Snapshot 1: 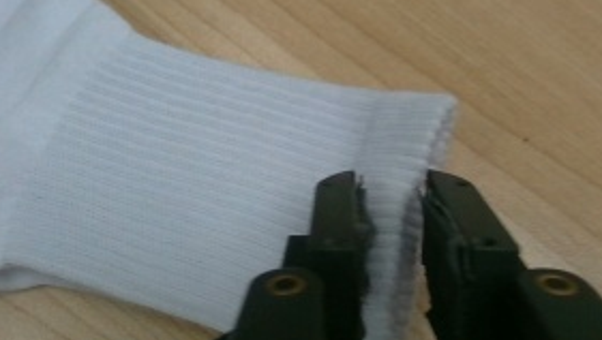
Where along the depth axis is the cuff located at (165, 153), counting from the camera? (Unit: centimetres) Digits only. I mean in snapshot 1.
12
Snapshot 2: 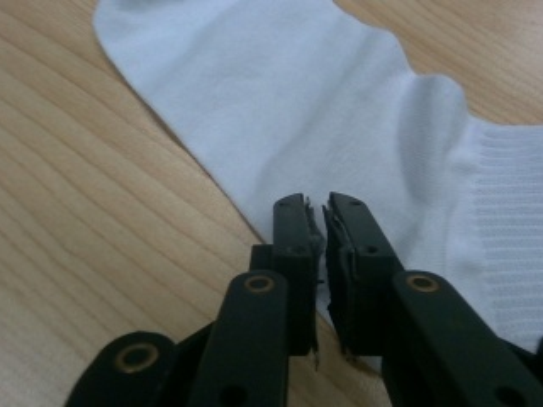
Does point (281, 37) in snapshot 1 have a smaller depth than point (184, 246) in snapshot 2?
no
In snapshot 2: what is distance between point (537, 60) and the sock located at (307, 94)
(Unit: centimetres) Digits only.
9
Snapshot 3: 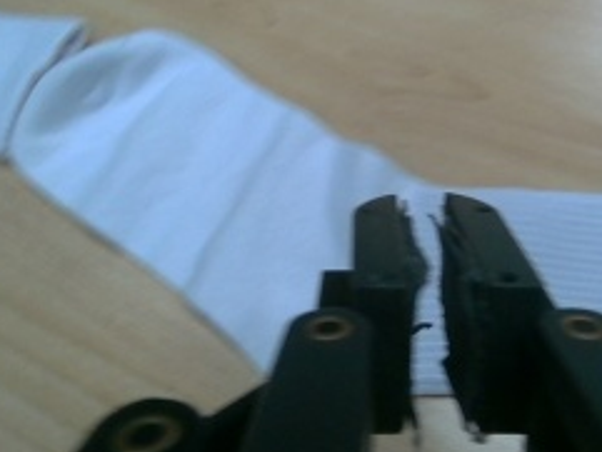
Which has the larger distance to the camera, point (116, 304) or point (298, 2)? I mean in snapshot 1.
point (298, 2)
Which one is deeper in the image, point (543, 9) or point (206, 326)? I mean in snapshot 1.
point (543, 9)
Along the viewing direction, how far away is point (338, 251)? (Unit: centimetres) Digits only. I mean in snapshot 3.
19
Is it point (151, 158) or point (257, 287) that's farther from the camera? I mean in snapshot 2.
point (151, 158)
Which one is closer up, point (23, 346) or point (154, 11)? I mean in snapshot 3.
point (23, 346)
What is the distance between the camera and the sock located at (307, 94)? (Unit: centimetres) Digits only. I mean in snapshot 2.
14
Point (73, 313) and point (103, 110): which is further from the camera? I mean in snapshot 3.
point (103, 110)
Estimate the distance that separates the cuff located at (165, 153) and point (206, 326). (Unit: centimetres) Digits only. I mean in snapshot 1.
5
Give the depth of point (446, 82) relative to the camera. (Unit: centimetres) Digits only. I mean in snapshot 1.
14
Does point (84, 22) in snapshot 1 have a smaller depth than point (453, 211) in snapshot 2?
no
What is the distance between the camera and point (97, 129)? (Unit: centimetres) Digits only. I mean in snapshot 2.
14
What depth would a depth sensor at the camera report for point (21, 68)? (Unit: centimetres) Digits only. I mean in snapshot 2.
15
